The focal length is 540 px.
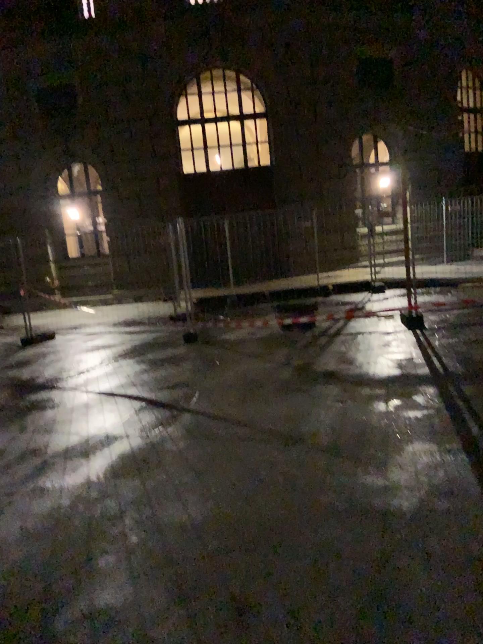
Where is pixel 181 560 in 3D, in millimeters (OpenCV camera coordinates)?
(-277, 1151, 2510)

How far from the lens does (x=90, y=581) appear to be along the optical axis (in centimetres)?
242

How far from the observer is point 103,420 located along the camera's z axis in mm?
4832

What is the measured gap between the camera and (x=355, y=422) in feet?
14.0

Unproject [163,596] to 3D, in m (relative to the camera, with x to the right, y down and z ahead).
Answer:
(-0.32, 1.17, 2.24)

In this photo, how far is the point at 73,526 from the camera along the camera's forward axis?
9.77ft

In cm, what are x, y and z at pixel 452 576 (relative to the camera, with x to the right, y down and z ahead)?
(88, 108, 223)

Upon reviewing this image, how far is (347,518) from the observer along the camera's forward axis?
109 inches

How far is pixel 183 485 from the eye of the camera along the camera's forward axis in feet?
11.0

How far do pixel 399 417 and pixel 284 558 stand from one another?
2156 mm

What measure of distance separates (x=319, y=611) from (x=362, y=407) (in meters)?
2.69

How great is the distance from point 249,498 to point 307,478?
16.6 inches

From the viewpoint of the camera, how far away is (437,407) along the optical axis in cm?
444

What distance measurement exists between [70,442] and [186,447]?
3.38 ft

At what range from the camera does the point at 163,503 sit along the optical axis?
10.3 ft

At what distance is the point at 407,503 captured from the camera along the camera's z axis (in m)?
2.86
